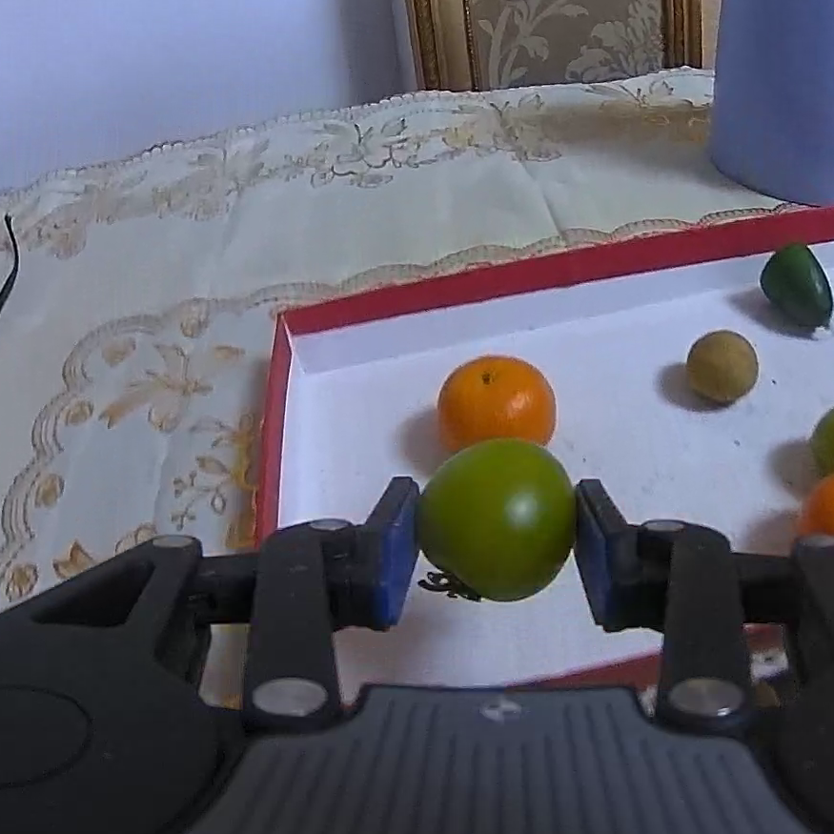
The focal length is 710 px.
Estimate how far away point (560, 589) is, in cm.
22.1
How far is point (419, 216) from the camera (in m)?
0.444
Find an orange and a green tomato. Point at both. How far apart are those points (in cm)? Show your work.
Orange: at (496, 395), depth ≈ 24.9 cm
Green tomato: at (496, 511), depth ≈ 13.0 cm
Gap across the image ≈ 0.9 cm
Depth gap = 24.9 - 13.0 = 11.9 cm
Distance = √(gap across the image² + depth gap²) = √(0.9² + 11.9²) = 11.9 cm
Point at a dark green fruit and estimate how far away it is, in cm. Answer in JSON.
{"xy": [797, 288], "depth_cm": 30.3}
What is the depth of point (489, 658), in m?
0.202
